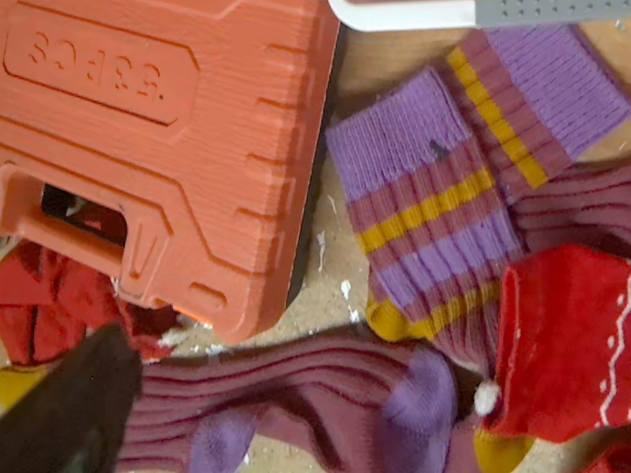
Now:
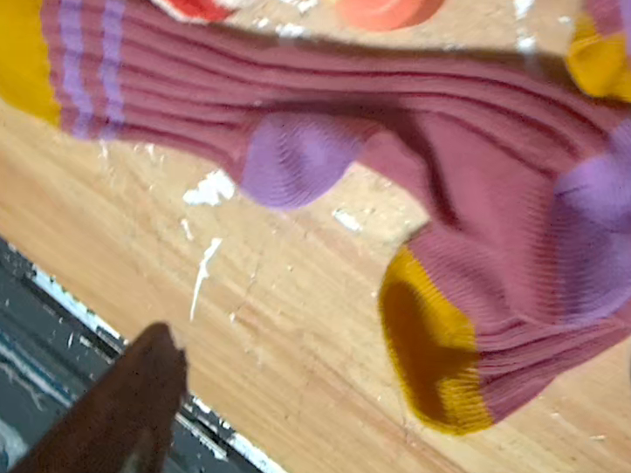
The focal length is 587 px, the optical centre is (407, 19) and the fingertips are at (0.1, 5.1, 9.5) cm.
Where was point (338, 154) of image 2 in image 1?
[243, 434]
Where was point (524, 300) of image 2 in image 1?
out of view
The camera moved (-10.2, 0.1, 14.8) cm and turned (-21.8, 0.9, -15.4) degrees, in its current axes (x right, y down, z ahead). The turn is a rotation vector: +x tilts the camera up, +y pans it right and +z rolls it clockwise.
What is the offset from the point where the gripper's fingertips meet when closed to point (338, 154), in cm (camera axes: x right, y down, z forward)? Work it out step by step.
Match in image 1: (243, 434)
Lens distortion: small
With the camera's turn undone = (243, 434) rotated by (21.8, -0.9, 15.4) degrees = (196, 115)
Parallax in x = 196 − 338 = -142 px
Pixels from centre = 196 − 407 = -211 px
Depth = (focal length × move right − pixels from centre × move ahead) / parallax = (587 × (-10.2) − (-211) × 14.8) / (-142) = (-5987.4 − (-3122.8)) / (-142) = -2864.6 / (-142) = 20.2 cm
Right of the camera ≈ -2.4 cm
Down from the camera ≈ 4.3 cm
From the fingertips = (right, down, depth) − fingertips = (-2.4, 4.3, 20.2) − (0.1, 5.1, 9.5) = (-2.5, -0.8, 10.7) cm
If I closed now, would that point be between the fingertips? no
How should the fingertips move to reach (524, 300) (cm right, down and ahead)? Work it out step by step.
Match in image 1: out of view, so can't triangulate
Depth by eye ≈ 20.1 cm
Right of the camera ≈ 4.0 cm
Down from the camera ≈ 9.0 cm
From the fingertips = (right, down, depth) − fingertips = (4.0, 9.0, 20.1) − (0.1, 5.1, 9.5) = (3.9, 3.9, 10.6) cm
If I closed now, would that point be between the fingertips? no
